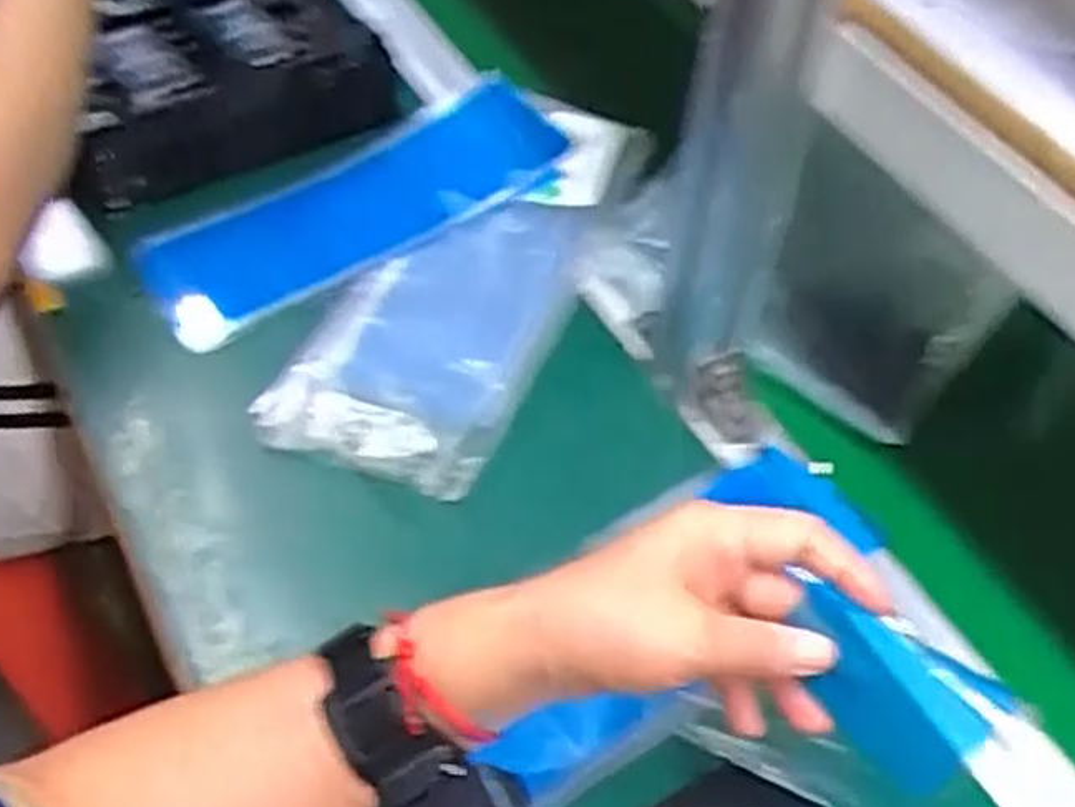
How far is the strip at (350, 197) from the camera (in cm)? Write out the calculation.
Edges: (156, 309), (543, 115)
Actual size ≈ 26.6 cm
Apparent size = √((543 − 156)² + (309 − 115)²) = 433 px
Focal length ≈ 1160 px
Distance from the camera = focal length × actual size / apparent size = 1160 × 26.6 / 433 = 71.3 cm
